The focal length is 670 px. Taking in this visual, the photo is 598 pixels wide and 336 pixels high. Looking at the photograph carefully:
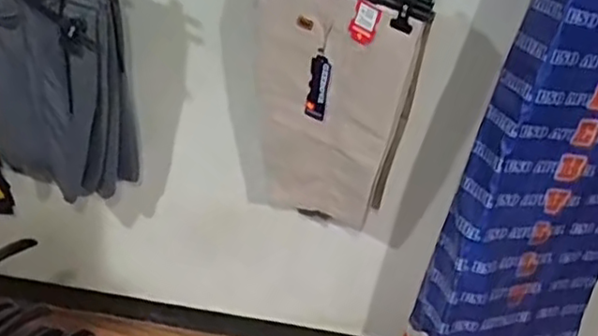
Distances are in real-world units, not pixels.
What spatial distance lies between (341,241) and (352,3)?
2.201ft

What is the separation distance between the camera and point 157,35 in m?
1.51

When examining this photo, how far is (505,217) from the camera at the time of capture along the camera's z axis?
126.1 cm

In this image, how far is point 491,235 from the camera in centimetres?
126.3

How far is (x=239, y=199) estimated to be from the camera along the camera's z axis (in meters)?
1.67

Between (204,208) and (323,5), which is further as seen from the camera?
(204,208)

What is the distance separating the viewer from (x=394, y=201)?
154.7 centimetres

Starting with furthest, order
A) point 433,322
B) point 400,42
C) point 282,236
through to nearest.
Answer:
point 282,236, point 433,322, point 400,42

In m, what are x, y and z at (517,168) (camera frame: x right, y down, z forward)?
(0.398, 0.000, 1.202)

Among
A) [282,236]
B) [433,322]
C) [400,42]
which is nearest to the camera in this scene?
[400,42]

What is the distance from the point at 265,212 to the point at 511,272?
24.03 inches

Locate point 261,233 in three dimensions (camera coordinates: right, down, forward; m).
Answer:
(-0.093, 0.163, 1.702)

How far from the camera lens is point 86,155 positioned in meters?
1.42

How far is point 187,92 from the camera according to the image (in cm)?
154.2

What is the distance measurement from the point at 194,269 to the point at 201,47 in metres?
0.60

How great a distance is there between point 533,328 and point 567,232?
0.24 meters

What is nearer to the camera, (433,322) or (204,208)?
(433,322)

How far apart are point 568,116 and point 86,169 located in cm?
97.1

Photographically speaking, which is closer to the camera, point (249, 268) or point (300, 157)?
point (300, 157)

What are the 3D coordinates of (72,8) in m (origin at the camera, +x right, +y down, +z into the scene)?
(-0.397, -0.281, 1.205)

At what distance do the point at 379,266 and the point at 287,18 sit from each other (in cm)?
71.0

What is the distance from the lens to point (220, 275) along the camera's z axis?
1.78 metres

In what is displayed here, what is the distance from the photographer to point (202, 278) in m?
1.79
